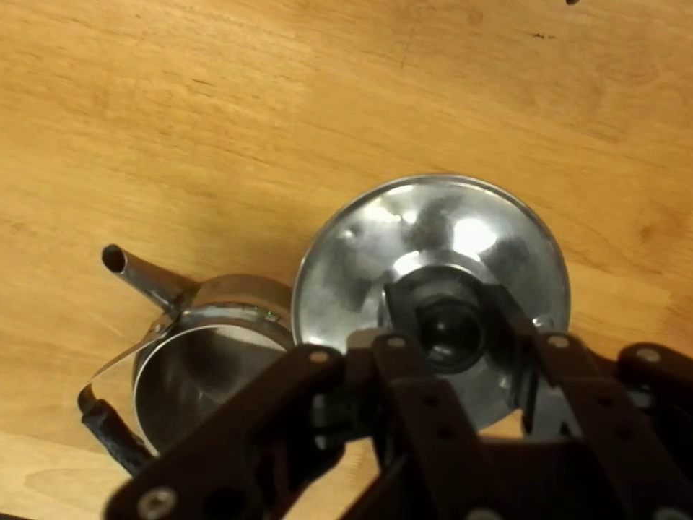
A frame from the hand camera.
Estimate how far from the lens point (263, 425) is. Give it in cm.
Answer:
9.6 centimetres
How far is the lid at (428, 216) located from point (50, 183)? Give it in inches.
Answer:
10.1 inches
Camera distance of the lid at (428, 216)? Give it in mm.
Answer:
168 millimetres
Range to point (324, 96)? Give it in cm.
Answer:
30.8 centimetres
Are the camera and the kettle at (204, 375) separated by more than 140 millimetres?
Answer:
Yes
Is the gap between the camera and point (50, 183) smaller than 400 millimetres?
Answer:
Yes
